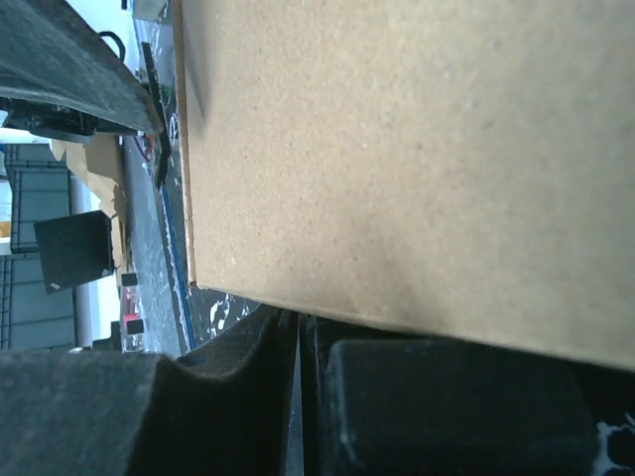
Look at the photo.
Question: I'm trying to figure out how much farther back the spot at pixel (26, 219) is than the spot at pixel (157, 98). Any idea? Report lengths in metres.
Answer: 1.98

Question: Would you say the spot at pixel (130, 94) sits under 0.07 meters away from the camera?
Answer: No

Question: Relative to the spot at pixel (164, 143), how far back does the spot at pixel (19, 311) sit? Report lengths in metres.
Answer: 1.48

